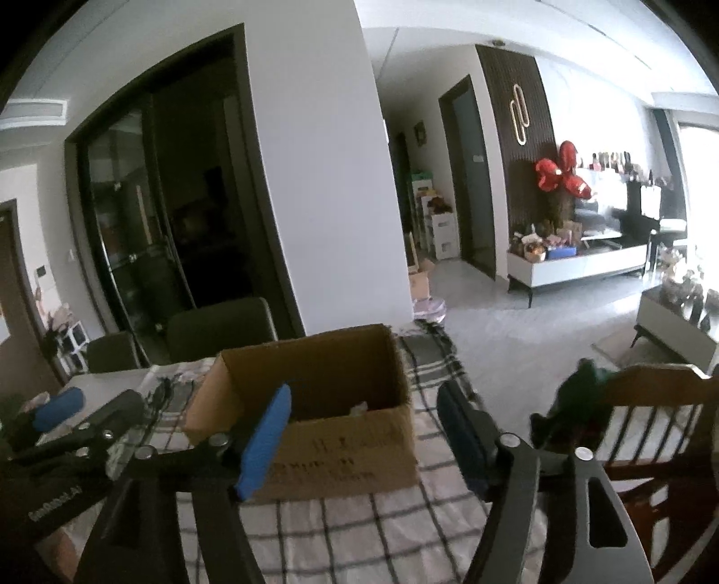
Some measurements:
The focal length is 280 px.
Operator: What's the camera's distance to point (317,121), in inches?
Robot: Approximately 41.8 in.
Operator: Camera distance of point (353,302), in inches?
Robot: Approximately 56.9 in.
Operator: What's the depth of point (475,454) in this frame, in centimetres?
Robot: Approximately 7.1 cm.
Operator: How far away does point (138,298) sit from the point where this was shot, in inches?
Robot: Approximately 56.4 in.
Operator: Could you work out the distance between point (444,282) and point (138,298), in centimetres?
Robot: Approximately 271.2 cm.
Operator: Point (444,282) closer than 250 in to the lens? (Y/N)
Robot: Y.
